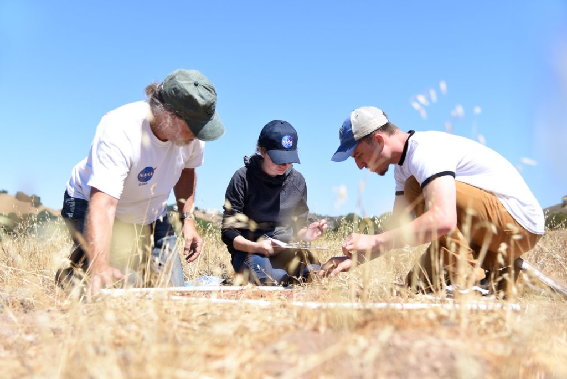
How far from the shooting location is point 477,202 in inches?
129

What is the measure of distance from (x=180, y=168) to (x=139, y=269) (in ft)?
4.19

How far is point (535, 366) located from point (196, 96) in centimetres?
243

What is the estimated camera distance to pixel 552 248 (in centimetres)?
543

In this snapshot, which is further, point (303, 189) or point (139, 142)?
point (303, 189)

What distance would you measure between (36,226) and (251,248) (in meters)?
3.23

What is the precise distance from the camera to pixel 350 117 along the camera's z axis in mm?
3418

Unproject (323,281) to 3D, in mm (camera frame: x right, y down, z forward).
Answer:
(305, 696, 3549)

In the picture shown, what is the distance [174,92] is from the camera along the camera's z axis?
316 centimetres

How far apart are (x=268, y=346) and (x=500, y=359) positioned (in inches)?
32.5

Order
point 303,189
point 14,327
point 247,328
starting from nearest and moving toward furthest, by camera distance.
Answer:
point 247,328 → point 14,327 → point 303,189

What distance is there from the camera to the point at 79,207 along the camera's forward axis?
3635mm

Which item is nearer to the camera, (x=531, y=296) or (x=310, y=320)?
(x=310, y=320)

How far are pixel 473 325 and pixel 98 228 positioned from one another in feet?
6.99

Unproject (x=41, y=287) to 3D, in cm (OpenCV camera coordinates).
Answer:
(-169, 69, 328)

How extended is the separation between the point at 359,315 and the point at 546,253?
3862 millimetres

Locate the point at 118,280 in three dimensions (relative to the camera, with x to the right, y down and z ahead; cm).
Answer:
(-103, 57, 291)

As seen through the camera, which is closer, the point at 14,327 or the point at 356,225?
the point at 14,327

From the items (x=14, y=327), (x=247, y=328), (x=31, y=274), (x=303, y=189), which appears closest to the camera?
(x=247, y=328)

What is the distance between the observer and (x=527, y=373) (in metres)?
1.75

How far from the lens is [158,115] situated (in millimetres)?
3281

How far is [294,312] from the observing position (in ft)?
7.29

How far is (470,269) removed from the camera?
2893mm
